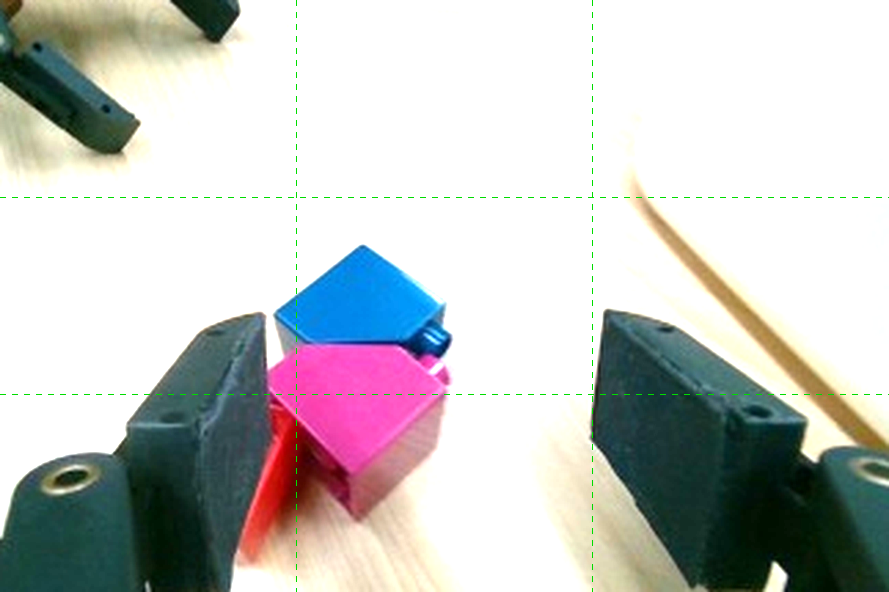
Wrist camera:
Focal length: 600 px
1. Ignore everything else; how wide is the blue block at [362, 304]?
3.5 centimeters
